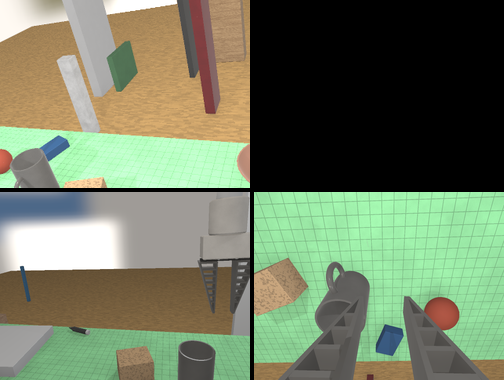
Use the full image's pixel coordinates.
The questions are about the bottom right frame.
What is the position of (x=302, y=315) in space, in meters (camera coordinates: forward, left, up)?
(0.349, 0.182, -0.070)

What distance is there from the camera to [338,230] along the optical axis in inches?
10.31

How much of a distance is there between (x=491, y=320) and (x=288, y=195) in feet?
1.60

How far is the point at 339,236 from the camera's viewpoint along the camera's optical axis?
0.27 m

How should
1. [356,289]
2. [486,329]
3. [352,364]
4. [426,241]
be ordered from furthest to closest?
[486,329]
[426,241]
[356,289]
[352,364]

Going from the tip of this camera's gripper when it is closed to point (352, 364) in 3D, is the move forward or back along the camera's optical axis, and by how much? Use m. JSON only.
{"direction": "back", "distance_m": 0.049}

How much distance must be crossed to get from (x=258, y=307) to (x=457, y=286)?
386 millimetres

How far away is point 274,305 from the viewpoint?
26.1cm

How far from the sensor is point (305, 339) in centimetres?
38.5

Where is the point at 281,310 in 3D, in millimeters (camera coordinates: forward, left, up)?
(343, 227, -58)

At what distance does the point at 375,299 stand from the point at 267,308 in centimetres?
20.2

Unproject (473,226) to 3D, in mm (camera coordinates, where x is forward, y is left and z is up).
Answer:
(258, -165, 104)

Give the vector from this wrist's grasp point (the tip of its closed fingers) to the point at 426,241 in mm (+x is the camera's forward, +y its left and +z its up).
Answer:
(135, -83, 98)

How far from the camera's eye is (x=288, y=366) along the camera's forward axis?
138.1 centimetres

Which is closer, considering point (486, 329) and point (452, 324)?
point (452, 324)

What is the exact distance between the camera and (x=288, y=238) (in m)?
0.27

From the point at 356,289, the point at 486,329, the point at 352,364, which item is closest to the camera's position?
the point at 352,364

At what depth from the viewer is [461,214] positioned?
249 millimetres

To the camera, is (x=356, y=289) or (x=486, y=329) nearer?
(x=356, y=289)

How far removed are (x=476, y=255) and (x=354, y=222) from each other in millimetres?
235

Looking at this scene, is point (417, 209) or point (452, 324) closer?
point (417, 209)

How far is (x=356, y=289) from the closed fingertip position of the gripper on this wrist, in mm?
114

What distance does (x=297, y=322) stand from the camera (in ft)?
1.18

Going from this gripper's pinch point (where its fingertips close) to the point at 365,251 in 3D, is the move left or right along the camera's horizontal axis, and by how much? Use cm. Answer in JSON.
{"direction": "left", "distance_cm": 3.0}

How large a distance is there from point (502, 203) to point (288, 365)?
176.7 centimetres

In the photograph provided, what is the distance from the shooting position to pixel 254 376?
4.757 feet

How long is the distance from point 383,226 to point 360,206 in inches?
1.95
